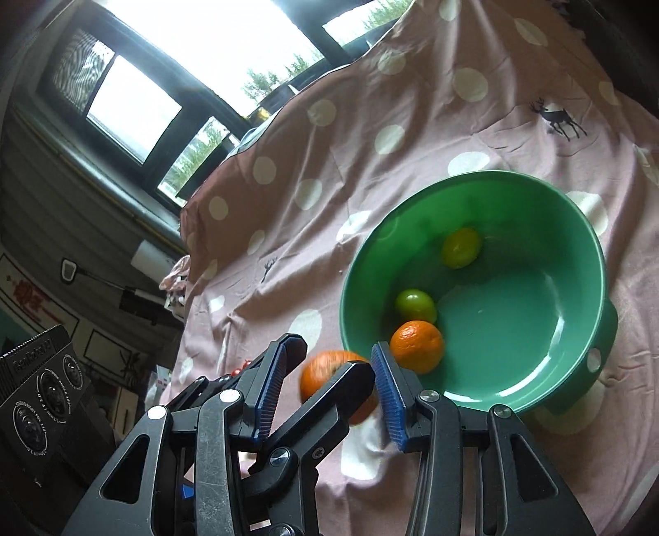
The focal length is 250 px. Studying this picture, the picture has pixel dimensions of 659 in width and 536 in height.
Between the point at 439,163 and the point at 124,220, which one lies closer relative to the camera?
the point at 439,163

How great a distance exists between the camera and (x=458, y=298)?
0.711ft

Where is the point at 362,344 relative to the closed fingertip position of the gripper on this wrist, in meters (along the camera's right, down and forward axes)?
(0.025, 0.011, 0.063)

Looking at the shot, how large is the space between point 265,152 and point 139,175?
111.2cm

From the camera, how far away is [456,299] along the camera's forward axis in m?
0.217

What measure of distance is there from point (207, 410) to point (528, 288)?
237 mm

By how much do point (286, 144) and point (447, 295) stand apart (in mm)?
485

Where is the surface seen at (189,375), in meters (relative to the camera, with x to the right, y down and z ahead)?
(-0.308, 0.203, 0.474)

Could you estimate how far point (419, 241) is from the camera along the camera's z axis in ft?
0.806

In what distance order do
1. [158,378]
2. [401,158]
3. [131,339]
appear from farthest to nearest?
[131,339] > [158,378] > [401,158]

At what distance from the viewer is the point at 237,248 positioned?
64.8 cm

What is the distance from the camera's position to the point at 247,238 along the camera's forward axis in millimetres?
631

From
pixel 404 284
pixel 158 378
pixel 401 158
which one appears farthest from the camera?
pixel 158 378

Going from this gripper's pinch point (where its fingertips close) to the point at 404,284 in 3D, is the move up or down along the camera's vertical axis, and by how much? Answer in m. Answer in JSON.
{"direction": "up", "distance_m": 0.035}

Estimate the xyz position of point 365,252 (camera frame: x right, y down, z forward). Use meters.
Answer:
(0.034, -0.027, 0.228)

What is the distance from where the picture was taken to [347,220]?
16.01 inches

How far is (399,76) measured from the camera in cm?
36.3

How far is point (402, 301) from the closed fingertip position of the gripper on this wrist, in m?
0.117

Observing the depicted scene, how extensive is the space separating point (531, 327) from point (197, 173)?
152.7cm

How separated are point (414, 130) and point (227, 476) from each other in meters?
0.494

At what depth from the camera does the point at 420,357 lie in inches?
7.12

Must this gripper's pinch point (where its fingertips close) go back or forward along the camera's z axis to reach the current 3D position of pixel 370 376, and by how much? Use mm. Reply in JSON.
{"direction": "back", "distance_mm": 36}

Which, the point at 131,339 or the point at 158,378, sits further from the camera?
the point at 131,339

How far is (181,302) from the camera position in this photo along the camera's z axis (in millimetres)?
733

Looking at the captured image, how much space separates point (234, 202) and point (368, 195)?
15.26 inches

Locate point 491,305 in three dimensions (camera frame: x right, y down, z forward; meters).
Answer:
(0.144, 0.020, 0.191)

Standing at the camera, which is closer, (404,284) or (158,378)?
(404,284)
